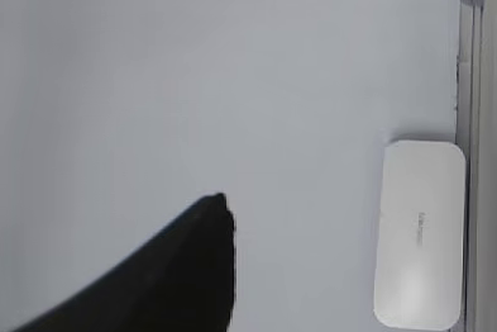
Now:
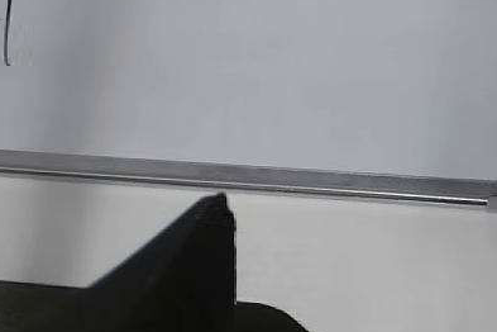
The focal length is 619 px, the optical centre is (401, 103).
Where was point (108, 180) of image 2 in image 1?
out of view
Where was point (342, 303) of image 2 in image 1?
out of view
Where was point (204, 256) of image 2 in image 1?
on the gripper
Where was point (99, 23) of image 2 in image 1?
out of view
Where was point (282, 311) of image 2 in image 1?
out of view
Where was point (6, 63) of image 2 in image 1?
out of view
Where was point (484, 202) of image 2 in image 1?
out of view
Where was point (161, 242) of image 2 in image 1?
on the gripper
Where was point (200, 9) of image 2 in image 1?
out of view
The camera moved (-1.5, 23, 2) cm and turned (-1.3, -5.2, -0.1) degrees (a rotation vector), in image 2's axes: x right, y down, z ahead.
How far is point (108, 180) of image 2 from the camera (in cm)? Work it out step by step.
Same point in image 1: out of view, so can't triangulate
Depth by eye ≈ 44.3 cm
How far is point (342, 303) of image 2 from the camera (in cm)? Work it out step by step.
Same point in image 1: out of view, so can't triangulate
Depth by eye ≈ 39.9 cm
